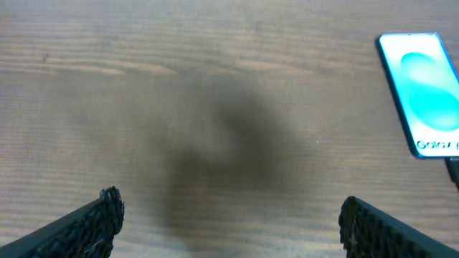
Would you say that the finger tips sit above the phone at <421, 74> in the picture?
No.
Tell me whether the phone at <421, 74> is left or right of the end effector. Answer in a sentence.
To bring the tool in line with the phone at <421, 74>, nudge it right.
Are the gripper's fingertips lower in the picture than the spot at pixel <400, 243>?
No.
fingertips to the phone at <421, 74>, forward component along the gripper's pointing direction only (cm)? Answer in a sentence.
The gripper's remaining advance to be level with the phone at <421, 74> is 20 cm.
